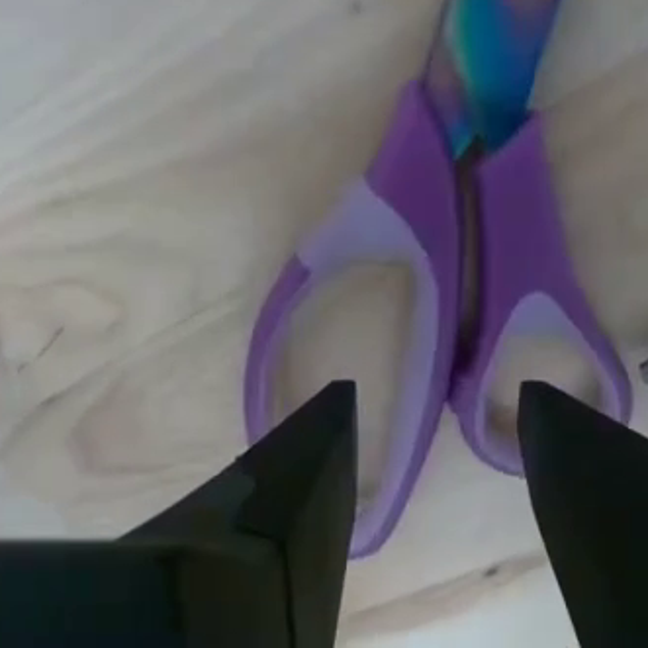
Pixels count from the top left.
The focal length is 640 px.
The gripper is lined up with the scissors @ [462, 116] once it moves 0.2 cm to the right and 4.9 cm up.
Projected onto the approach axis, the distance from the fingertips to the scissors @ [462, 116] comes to 0.5 cm.
